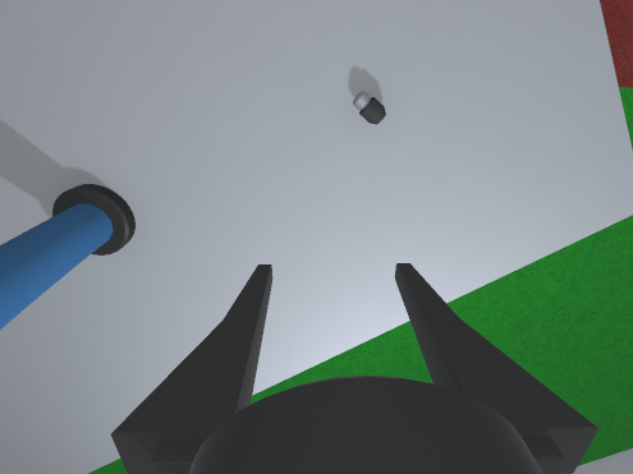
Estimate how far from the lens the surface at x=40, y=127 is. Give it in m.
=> 0.374 m
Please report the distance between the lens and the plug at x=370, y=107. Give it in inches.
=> 13.6 in
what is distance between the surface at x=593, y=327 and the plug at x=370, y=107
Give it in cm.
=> 178.1 cm
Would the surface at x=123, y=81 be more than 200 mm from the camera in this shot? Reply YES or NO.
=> YES
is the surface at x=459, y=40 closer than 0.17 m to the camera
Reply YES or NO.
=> NO
